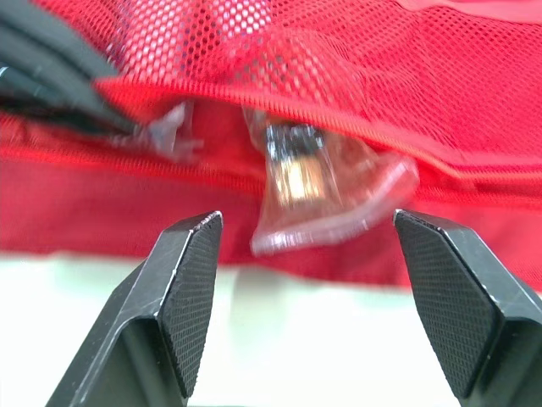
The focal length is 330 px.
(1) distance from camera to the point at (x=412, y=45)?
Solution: 0.149 meters
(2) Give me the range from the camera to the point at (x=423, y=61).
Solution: 0.145 meters
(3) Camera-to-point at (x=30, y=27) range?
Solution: 0.095 meters
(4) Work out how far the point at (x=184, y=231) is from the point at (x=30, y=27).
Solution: 0.078 meters
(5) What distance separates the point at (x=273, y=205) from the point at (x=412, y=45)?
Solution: 0.102 meters
